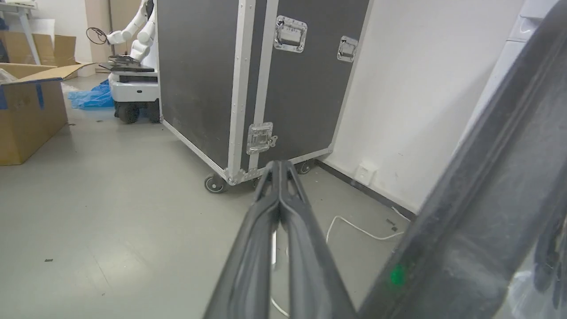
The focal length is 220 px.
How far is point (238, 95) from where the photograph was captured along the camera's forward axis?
725 mm

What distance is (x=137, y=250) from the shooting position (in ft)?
2.317

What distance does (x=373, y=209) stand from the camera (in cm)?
113.5

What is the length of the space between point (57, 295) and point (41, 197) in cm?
54.8

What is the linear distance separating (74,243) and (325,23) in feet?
3.960

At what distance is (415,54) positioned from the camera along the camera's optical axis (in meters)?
0.928

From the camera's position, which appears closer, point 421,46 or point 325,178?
point 421,46

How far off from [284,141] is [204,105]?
1.241 ft

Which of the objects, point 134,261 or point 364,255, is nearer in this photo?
point 134,261

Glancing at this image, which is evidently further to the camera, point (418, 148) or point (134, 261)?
point (418, 148)

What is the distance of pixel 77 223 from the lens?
0.762 metres

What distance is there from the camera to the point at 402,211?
1114mm

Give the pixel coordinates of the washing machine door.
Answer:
(478, 208)

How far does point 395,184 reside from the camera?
1109 millimetres

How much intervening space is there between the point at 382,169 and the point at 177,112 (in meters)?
1.124

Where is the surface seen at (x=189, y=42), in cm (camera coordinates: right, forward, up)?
(-38.2, 88.9, 46.9)

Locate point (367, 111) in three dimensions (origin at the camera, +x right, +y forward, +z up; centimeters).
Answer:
(45.8, 114.1, 22.9)

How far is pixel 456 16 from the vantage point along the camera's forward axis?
79.8cm
